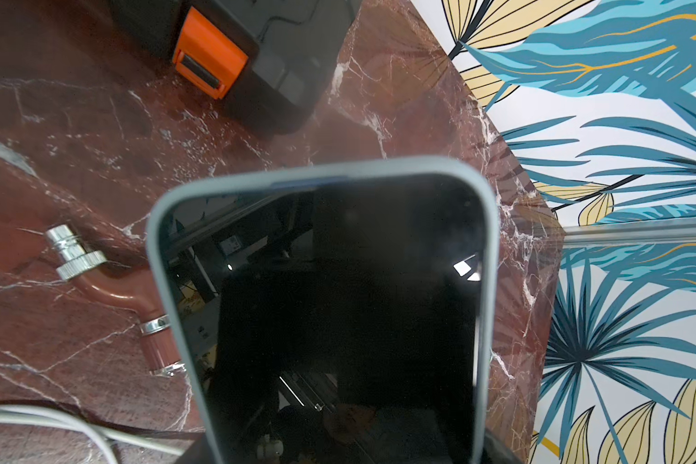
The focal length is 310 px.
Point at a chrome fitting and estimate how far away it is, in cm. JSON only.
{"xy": [81, 259], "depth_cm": 17.9}
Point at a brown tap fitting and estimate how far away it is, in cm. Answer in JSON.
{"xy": [127, 292], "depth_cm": 19.2}
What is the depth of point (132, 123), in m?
0.212
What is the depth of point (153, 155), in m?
0.219
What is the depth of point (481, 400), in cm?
7.5
